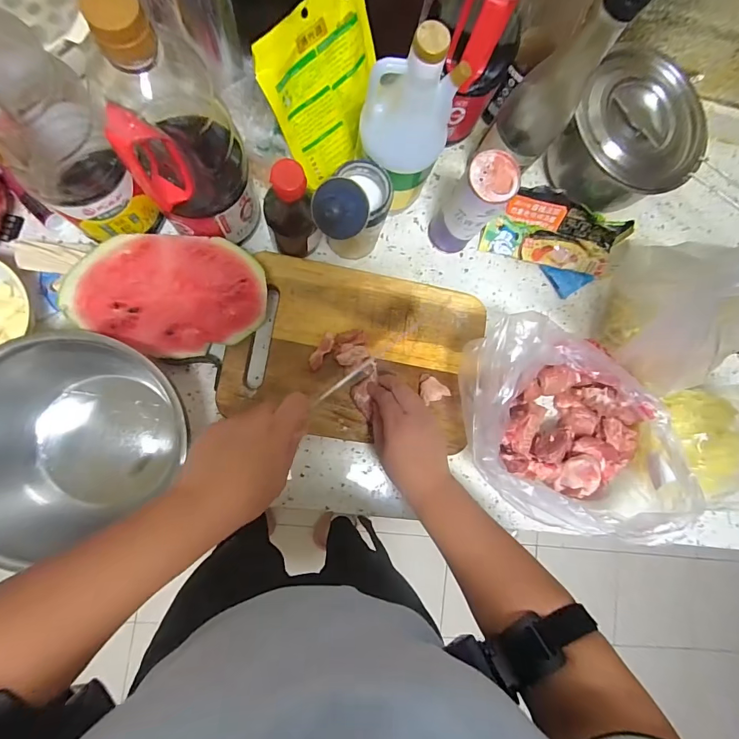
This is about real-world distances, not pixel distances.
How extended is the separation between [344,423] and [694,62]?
0.63m

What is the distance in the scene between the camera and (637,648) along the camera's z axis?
1637mm

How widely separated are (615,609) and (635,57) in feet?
6.35

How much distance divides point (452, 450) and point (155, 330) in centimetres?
35.5

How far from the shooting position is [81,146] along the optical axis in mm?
402

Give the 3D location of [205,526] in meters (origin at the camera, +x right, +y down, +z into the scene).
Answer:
(-0.119, 0.115, 0.289)

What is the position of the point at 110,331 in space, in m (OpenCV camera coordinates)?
(-0.247, -0.036, 0.378)

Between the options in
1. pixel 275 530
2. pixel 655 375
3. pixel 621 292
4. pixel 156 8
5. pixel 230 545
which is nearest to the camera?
pixel 156 8

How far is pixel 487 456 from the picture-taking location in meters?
0.42

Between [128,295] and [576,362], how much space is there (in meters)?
0.48

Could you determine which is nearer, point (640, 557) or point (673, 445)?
point (673, 445)

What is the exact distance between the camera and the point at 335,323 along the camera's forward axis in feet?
1.54

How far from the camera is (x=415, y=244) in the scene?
516mm

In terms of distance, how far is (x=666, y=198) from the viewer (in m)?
0.58

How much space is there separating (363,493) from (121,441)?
0.931 feet

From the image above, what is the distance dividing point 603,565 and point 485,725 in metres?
1.86

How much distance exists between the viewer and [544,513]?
0.42 m

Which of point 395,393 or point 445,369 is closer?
point 395,393

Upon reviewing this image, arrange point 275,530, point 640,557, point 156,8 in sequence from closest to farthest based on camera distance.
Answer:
point 156,8 < point 275,530 < point 640,557

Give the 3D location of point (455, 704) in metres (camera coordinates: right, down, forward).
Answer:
(0.046, 0.179, 0.212)

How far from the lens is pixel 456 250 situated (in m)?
0.52

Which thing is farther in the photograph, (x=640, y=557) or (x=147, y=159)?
(x=640, y=557)

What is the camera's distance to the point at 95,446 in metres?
0.45
